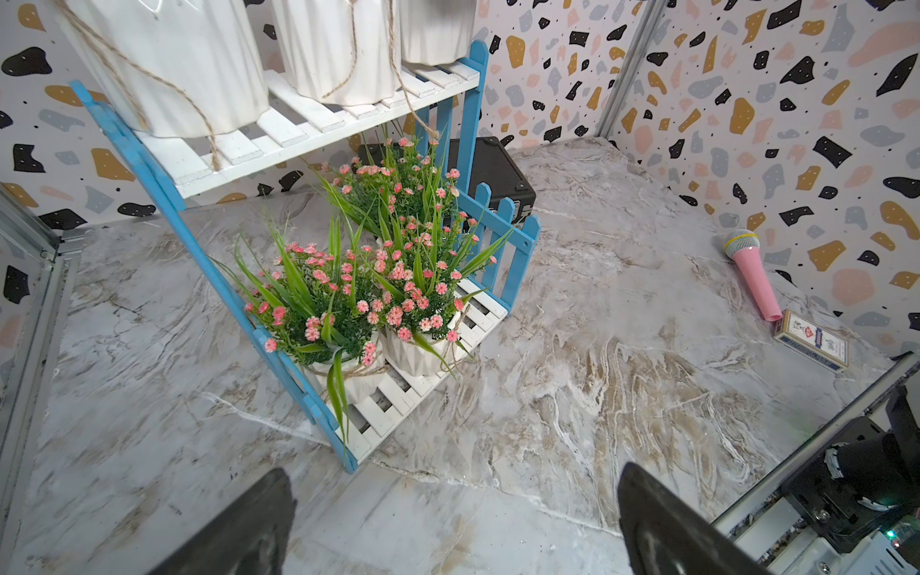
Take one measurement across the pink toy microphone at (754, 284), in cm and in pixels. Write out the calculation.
True span ≈ 16.9 cm
Edges: (737, 230), (765, 318)
Span in the image = √((765 − 737)² + (318 − 230)²) = 92 px
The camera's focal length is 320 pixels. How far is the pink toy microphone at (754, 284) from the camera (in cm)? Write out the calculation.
Distance = focal length × true span ÷ span in the image = 320 × 16.9 ÷ 92 = 58.8 cm
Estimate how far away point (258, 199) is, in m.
0.576
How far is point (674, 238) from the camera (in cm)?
65.1
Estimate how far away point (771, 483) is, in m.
0.389
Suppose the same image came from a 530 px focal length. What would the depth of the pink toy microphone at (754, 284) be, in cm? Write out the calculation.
Distance = focal length × true span ÷ span in the image = 530 × 16.9 ÷ 92 = 97.4 cm
